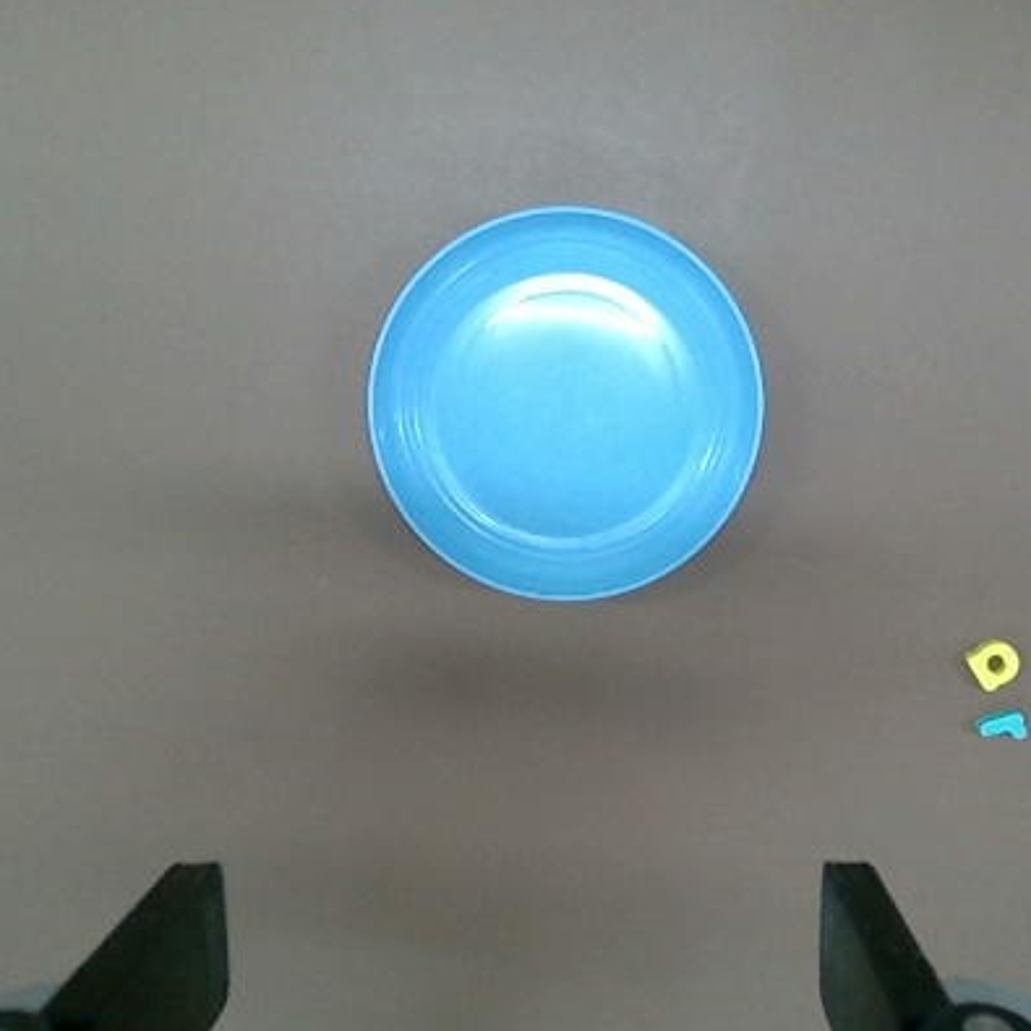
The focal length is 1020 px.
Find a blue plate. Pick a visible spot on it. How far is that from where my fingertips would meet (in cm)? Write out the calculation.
Where the fingertips would meet: at (526, 884), depth ≈ 16.4 cm
Blue plate: at (565, 408), depth ≈ 52.5 cm
Ahead = object depth − fingertip depth = 52.5 − 16.4 = 36.1 cm
Right of the fingertips ≈ -0.3 cm
Down from the fingertips ≈ -11.1 cm
Straight-line distance = √(ahead² + right² + down²) = √(36.1² + (-0.3)² + (-11.1)²) = 37.8 cm
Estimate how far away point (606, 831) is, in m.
0.573
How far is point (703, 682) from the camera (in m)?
0.559
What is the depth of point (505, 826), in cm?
57.1
